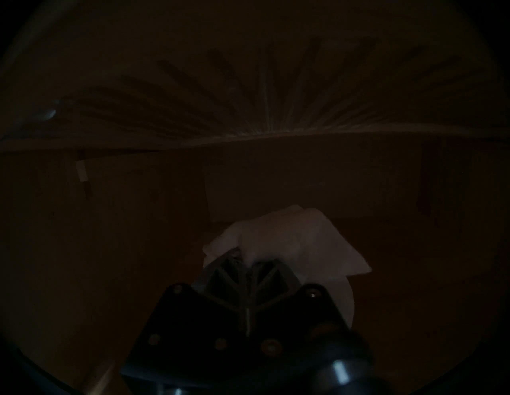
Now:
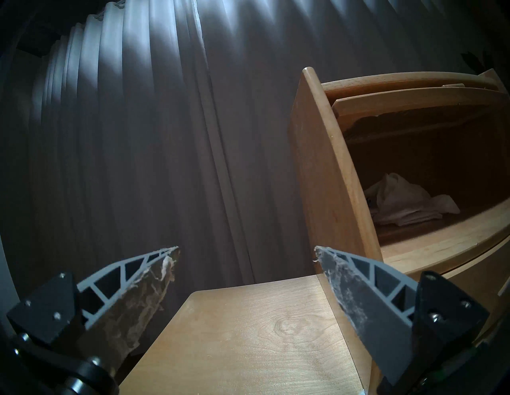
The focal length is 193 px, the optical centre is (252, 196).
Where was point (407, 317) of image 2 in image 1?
on the gripper
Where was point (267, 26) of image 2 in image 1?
out of view
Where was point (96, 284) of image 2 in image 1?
on the gripper
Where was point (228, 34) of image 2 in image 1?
out of view
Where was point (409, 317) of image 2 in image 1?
on the gripper
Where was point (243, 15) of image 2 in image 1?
out of view
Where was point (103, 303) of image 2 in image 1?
on the gripper
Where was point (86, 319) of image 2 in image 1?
on the gripper
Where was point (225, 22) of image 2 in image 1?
out of view
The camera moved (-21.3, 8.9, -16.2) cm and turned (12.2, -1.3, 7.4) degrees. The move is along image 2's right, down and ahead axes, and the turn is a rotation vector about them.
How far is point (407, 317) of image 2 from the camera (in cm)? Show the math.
Same point in image 1: it moves with the camera, so can't triangulate
Depth by eye ≈ 5.0 cm
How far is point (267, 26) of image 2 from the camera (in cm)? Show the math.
Same point in image 1: out of view, so can't triangulate
Depth by eye ≈ 100.9 cm
